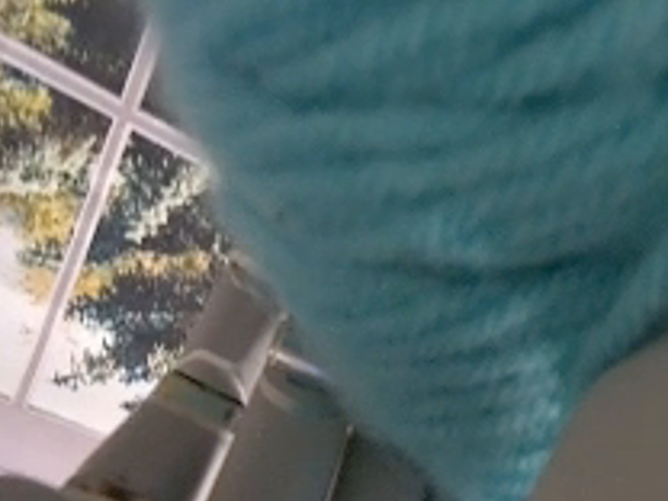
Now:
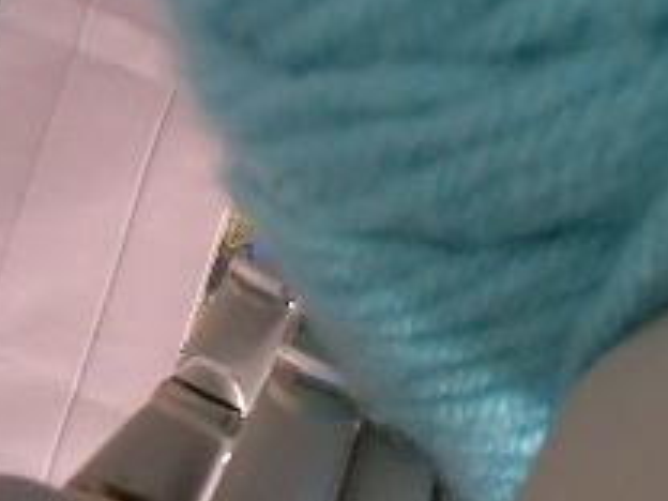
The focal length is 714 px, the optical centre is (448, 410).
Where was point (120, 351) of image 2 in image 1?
out of view
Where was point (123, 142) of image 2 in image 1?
out of view
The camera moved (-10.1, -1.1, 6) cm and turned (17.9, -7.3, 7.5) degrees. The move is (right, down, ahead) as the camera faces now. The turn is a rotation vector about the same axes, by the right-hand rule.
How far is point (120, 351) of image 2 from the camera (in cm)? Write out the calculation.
Same point in image 1: out of view, so can't triangulate
Estimated depth ≈ 42.5 cm
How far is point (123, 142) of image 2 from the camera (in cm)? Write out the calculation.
Same point in image 1: out of view, so can't triangulate
Estimated depth ≈ 41.8 cm
